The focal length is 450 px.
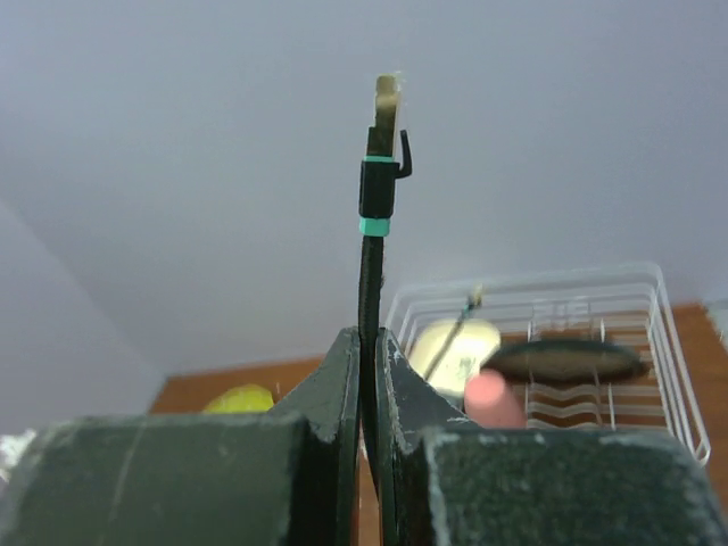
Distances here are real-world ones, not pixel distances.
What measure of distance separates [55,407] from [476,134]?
0.916 metres

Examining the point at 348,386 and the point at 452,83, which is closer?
the point at 348,386

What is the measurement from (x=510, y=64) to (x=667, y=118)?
0.206 m

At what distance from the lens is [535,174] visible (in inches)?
24.44

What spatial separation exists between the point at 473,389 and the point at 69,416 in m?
0.810

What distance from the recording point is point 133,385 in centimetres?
102.5

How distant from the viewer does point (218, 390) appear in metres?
0.966

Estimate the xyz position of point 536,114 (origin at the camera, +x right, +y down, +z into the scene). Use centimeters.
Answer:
(21.0, -21.3, 57.1)

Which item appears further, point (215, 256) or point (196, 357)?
point (196, 357)

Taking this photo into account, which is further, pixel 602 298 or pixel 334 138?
pixel 602 298

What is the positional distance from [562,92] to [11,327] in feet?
3.259

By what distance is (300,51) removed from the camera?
57.5cm

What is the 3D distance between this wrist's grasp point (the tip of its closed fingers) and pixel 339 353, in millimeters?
33

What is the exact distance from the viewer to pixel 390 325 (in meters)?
0.848

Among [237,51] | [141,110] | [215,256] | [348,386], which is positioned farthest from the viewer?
[215,256]

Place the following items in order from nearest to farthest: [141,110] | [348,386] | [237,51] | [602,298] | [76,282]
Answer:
[348,386] < [237,51] < [141,110] < [602,298] < [76,282]

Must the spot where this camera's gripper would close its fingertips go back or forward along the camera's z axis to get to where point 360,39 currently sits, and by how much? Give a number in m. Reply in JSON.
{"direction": "forward", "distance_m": 0.405}

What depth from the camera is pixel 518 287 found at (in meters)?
0.742

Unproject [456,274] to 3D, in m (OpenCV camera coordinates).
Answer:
(0.140, -0.009, 0.753)

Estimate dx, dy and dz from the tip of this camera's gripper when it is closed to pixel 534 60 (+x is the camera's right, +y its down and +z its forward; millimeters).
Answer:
(195, -282, 384)

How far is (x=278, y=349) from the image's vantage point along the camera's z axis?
0.957 m

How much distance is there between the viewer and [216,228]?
78.3cm

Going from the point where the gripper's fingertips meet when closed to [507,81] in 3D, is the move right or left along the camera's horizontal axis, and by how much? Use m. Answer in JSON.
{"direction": "right", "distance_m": 0.169}

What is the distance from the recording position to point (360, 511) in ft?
2.055

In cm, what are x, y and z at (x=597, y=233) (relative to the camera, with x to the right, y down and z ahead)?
(33.3, -6.8, 65.8)

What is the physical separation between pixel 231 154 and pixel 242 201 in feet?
0.271

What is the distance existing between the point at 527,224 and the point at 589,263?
122mm
